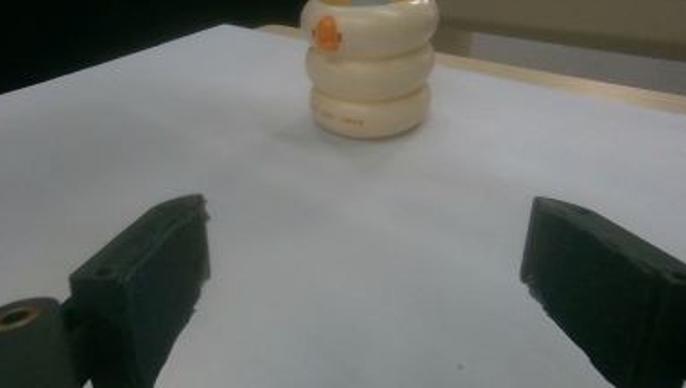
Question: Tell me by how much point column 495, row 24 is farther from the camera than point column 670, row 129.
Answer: 123.3cm

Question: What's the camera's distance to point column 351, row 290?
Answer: 20.0cm

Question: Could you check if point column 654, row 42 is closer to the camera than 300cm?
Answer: yes

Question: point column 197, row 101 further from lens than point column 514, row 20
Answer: no

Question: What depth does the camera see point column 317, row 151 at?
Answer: 30.4cm

